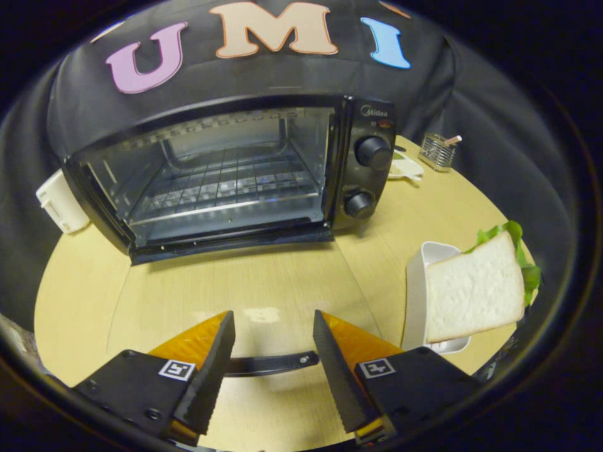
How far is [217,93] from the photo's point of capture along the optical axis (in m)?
0.432

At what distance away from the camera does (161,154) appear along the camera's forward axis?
29.3 cm

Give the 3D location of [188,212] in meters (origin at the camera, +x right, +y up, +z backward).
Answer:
(-0.134, 0.020, -0.218)

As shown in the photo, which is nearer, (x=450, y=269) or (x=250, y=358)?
(x=250, y=358)

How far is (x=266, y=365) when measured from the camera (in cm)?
13.7

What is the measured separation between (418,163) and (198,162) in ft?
1.784

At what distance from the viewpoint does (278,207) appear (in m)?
0.245

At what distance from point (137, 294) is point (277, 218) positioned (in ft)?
0.710

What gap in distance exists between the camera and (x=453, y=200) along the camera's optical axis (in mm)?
353

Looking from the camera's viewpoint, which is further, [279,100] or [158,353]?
[279,100]

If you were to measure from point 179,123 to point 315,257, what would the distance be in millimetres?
215

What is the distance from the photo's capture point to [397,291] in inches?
7.91

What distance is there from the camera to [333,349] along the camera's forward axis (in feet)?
0.285

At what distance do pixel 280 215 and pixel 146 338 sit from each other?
235 mm

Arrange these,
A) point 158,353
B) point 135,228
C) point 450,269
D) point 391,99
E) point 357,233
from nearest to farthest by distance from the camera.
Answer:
point 158,353, point 450,269, point 135,228, point 357,233, point 391,99

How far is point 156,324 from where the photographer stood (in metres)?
0.159

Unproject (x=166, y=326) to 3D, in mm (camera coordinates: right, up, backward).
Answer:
(-142, -124, -160)

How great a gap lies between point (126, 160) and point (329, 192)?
10.27 inches

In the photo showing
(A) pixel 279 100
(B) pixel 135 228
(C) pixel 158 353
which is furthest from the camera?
(B) pixel 135 228

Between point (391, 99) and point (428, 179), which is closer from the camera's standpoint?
point (428, 179)

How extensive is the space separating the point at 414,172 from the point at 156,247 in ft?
1.688

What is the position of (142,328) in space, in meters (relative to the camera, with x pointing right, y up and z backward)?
(-0.175, -0.132, -0.151)

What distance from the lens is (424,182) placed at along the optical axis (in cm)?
40.7
